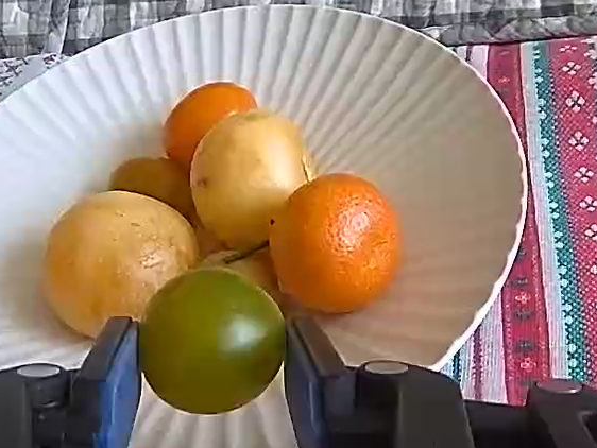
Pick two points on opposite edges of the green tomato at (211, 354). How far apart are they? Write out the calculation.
Physical size ≈ 2.6 cm
Endpoints: (211, 268), (211, 413)
Apparent size = 413 - 268 = 145 px
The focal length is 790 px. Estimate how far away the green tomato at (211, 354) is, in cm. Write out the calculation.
Distance from the camera = focal length × physical size / apparent size = 790 × 2.6 / 145 = 14.2 cm
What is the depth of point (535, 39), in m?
0.305
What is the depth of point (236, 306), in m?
0.136
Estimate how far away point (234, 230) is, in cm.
23.4
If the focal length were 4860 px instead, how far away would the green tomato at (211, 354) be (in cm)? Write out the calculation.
Distance from the camera = focal length × physical size / apparent size = 4860 × 2.6 / 145 = 87.1 cm
